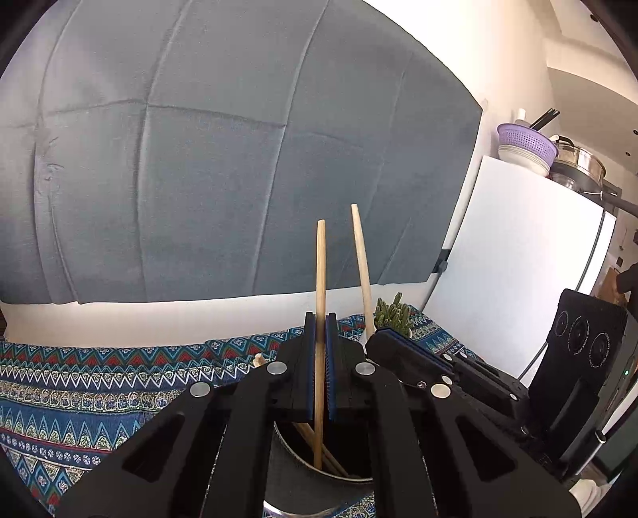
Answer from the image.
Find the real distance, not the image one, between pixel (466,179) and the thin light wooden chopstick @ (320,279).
Approximately 72.8 cm.
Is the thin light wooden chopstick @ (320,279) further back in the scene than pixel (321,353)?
Yep.
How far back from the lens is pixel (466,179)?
Approximately 64.2 cm.
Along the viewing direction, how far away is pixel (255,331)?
Approximately 48.8 cm.
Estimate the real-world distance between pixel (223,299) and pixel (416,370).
Approximately 37.7 cm.
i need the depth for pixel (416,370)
Approximately 10.9 cm.
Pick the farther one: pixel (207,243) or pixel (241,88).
Pixel (207,243).
